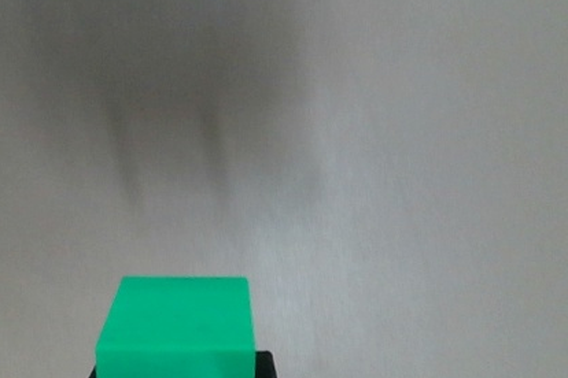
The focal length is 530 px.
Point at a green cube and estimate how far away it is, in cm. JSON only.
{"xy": [176, 352], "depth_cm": 11.2}
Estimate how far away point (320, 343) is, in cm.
28.0
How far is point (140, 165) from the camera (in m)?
0.265
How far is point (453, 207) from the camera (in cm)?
26.3
